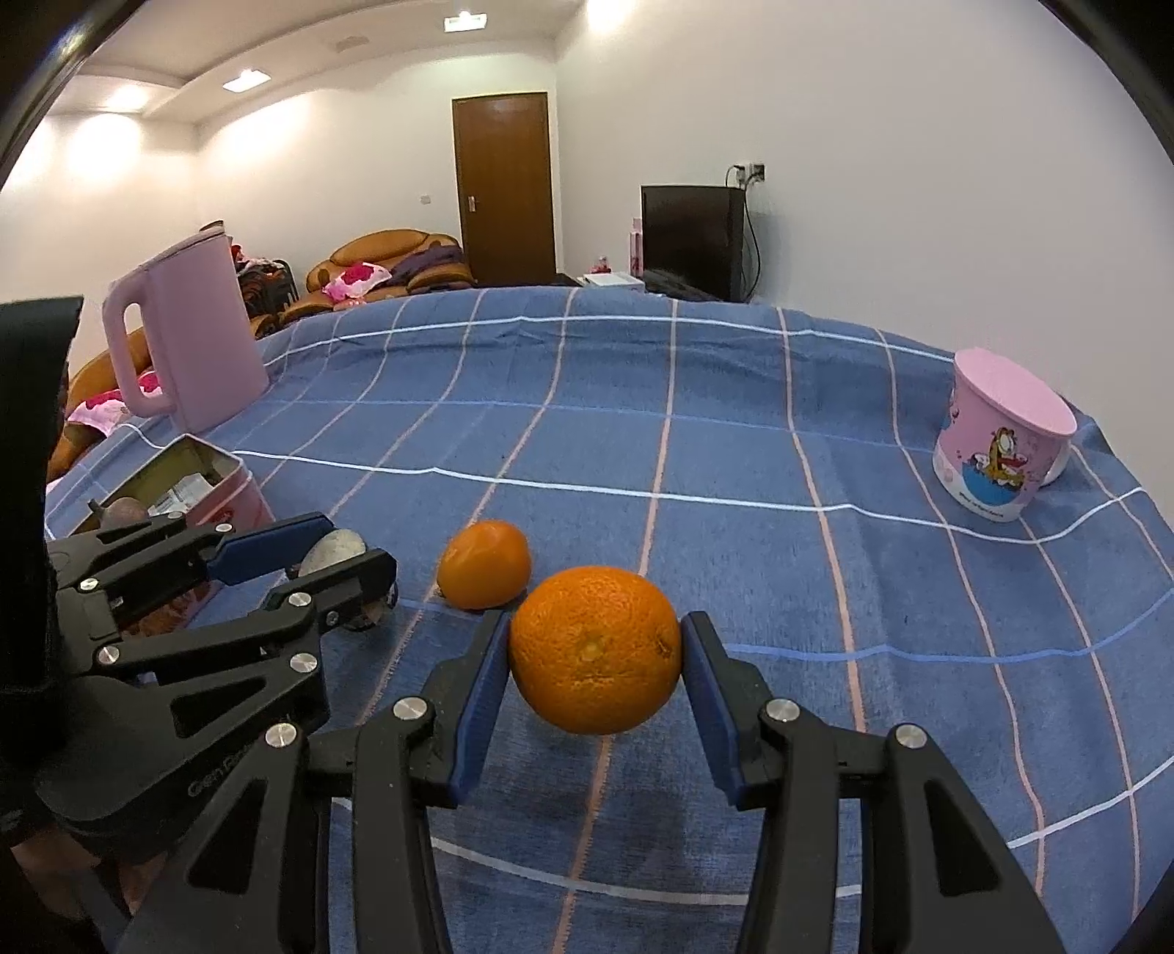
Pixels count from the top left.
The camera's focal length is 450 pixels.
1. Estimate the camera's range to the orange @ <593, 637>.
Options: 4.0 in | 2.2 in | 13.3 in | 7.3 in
4.0 in
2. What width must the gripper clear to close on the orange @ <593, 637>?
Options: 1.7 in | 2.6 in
1.7 in
